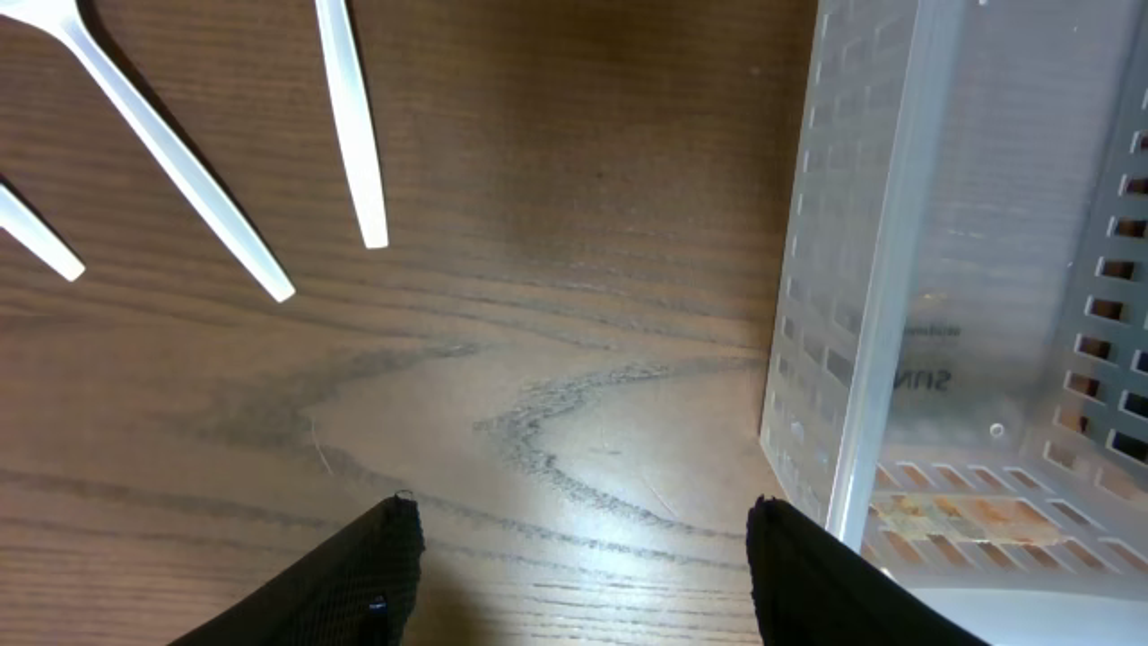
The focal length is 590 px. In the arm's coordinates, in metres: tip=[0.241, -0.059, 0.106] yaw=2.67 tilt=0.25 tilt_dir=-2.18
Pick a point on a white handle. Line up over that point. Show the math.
White handle: at (341, 56)
Going straight down, the gripper lands at: (565, 350)
Offset right in the picture ≈ -0.073 m
Offset up in the picture ≈ 0.097 m
Picture right, in the arm's axes = (cos(yaw), sin(yaw)) = (cos(2.67), sin(2.67)) = (-0.891, 0.454)
Picture up, in the arm's axes = (-sin(yaw), cos(yaw)) = (-0.454, -0.891)
Move = offset right × picture right + offset up × picture up = -0.073 × (-0.891, 0.454) + 0.097 × (-0.454, -0.891) = (0.021, -0.120) m
Goal = tip + move = (0.241, -0.059) + (0.021, -0.120) = (0.262, -0.179) m
Length of the move = √(0.021² + (-0.120)²) = 0.122 m
Lined up already (within 0.02 m)? 0.122 ≥ 0.02, so no
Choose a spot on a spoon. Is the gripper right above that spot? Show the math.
Spoon: at (140, 115)
Going straight down, the gripper lands at: (565, 350)
Offset right in the picture ≈ -0.140 m
Offset up in the picture ≈ 0.078 m
Picture right, in the arm's axes = (cos(yaw), sin(yaw)) = (cos(2.67), sin(2.67)) = (-0.891, 0.454)
Picture up, in the arm's axes = (-sin(yaw), cos(yaw)) = (-0.454, -0.891)
Move = offset right × picture right + offset up × picture up = -0.140 × (-0.891, 0.454) + 0.078 × (-0.454, -0.891) = (0.089, -0.133) m
Goal = tip + move = (0.241, -0.059) + (0.089, -0.133) = (0.330, -0.192) m
Length of the move = √(0.089² + (-0.133)²) = 0.160 m
Lined up (within 0.02 m)? 0.160 ≥ 0.02, so no
